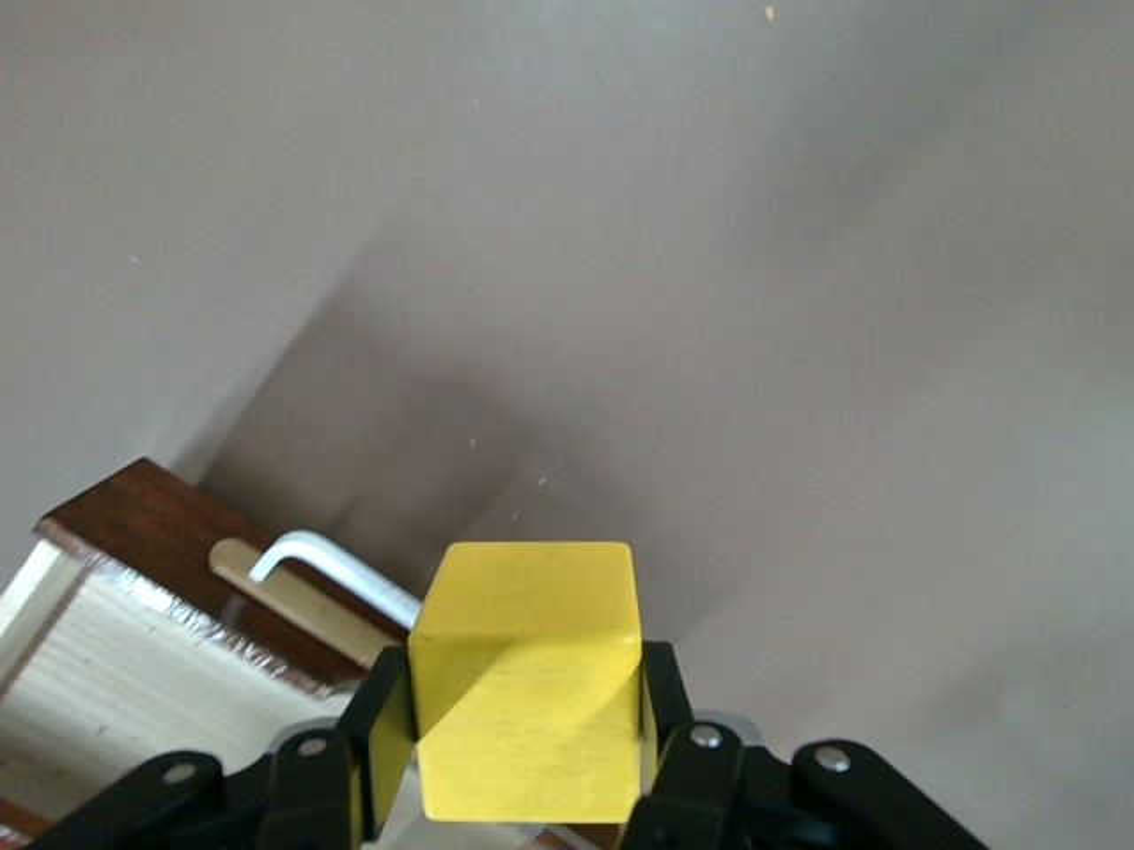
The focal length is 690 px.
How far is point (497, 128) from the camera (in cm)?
40.2
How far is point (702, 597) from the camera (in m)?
0.511
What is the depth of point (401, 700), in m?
0.143
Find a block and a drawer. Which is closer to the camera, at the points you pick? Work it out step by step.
Block: pixel (527, 679), depth ≈ 14.3 cm
Drawer: pixel (107, 673), depth ≈ 37.5 cm
Depths: 14.3 < 37.5
Closer: block
